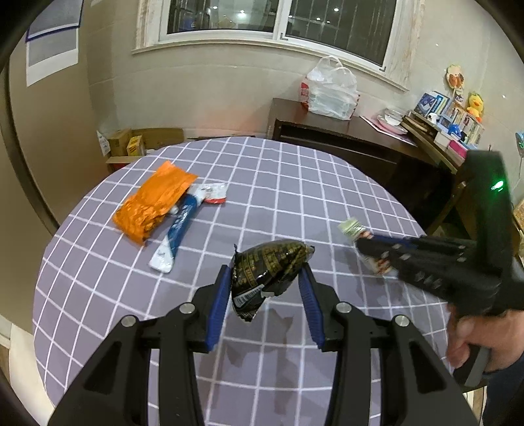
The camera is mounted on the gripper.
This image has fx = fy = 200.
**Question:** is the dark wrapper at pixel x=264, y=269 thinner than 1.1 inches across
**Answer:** Nope.

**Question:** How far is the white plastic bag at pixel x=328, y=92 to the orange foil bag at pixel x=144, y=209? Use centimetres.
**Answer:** 87.4

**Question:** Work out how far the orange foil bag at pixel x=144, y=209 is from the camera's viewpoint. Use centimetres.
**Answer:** 18.3

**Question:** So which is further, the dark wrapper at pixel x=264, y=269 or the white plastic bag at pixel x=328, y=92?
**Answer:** white plastic bag

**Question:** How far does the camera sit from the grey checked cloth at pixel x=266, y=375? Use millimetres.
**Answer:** 120

